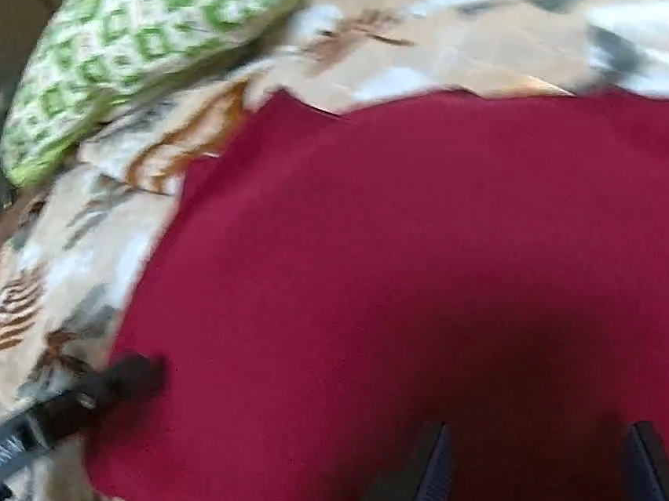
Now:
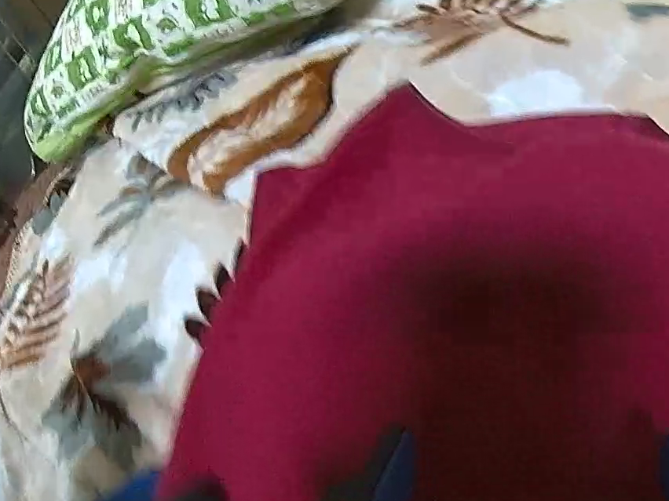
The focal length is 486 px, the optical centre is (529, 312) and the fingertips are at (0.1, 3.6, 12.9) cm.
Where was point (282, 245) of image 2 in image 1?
[192, 217]
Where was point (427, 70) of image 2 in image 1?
[313, 80]
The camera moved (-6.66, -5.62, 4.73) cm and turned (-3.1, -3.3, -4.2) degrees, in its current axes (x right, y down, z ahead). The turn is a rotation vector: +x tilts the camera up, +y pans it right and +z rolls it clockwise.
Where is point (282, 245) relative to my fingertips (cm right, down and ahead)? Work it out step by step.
Same point in image 1: (192, 217)
Lens distortion: too large to triangulate
Estimated depth ≈ 17.0 cm
Right of the camera ≈ -9.6 cm
Down from the camera ≈ -2.6 cm
Offset = (right, down, depth) − fingertips = (-9.6, -2.6, 17.0) − (0.1, 3.6, 12.9) = (-9.7, -6.2, 4.1) cm
Would closing now pinch that exact spot? no
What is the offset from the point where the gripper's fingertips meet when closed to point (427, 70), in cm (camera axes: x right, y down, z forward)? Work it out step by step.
Same point in image 1: (313, 80)
Lens distortion: too large to triangulate
Estimated depth ≈ 24.4 cm
Right of the camera ≈ -5.7 cm
Down from the camera ≈ -13.6 cm
Offset = (right, down, depth) − fingertips = (-5.7, -13.6, 24.4) − (0.1, 3.6, 12.9) = (-5.8, -17.2, 11.5) cm
Would closing now pinch that exact spot? no
